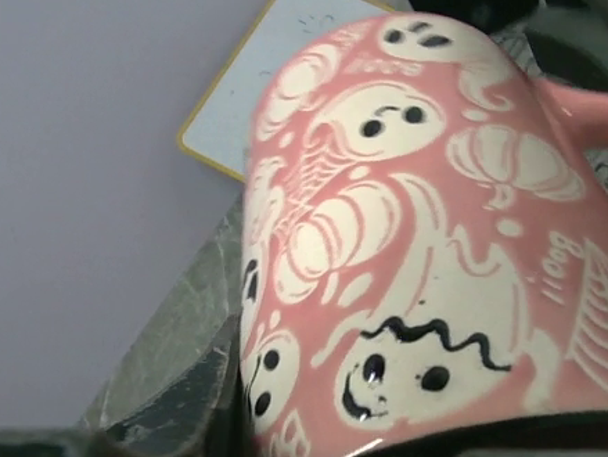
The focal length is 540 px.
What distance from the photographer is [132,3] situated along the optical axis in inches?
24.69

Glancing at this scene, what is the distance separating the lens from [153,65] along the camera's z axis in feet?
2.175

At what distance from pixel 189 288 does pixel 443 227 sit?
671 millimetres

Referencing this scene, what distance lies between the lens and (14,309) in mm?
630

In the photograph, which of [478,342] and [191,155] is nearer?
[478,342]

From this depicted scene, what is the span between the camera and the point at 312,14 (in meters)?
0.718

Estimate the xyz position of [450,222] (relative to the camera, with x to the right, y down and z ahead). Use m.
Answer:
(0.025, -0.001, 0.093)

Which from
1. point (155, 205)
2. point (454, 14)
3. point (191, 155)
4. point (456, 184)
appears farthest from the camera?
point (155, 205)

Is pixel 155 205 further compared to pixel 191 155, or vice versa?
pixel 155 205

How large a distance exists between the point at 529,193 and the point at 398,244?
0.080 feet

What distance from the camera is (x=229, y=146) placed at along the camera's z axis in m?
0.659

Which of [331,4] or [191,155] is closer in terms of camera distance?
[191,155]

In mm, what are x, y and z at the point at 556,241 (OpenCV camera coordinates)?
(41, 2, 88)

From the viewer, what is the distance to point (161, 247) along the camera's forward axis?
0.733 meters

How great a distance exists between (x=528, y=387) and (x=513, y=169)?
1.64 inches

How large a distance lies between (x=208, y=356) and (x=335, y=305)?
0.034 meters

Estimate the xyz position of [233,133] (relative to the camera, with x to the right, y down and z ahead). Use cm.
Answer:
(-8.5, -11.3, 66.5)

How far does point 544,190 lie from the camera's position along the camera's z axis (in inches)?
3.76

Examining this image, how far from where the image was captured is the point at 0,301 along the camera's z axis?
61.7cm

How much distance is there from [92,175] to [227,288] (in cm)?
21.3

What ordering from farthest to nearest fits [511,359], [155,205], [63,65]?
[155,205] → [63,65] → [511,359]

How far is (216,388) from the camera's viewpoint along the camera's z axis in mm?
95

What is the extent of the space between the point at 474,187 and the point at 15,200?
0.613 m
